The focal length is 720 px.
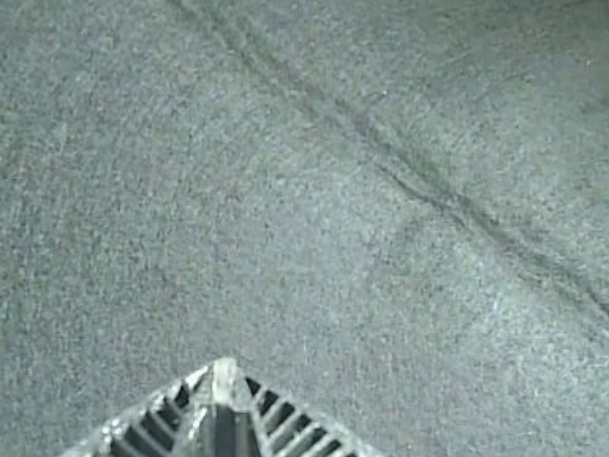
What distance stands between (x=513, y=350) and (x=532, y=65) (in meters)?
0.10

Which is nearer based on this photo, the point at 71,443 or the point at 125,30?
the point at 71,443

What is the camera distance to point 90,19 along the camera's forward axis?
0.21 metres

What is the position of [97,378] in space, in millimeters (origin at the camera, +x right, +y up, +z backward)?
(-48, -35, -165)

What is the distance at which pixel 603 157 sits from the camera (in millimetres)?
219

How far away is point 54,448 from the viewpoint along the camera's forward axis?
15.6 cm

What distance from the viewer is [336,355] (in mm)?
176

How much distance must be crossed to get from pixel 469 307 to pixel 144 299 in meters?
0.08

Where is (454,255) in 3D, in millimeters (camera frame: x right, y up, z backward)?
(40, -7, -192)

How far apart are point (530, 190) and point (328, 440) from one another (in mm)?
125

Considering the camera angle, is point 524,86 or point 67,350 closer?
point 67,350

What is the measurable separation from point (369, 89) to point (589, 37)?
0.272ft

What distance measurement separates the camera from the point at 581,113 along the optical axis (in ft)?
0.74

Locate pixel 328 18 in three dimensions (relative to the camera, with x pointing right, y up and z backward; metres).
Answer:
(0.007, 0.064, -0.225)

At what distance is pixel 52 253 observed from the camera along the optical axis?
6.98 inches

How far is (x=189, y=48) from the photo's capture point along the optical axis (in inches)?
8.29

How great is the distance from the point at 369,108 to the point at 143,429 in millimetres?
129

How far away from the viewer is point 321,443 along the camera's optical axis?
0.10 m

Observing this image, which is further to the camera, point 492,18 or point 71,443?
point 492,18

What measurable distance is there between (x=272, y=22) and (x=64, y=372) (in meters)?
0.12

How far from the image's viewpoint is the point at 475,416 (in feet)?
0.58
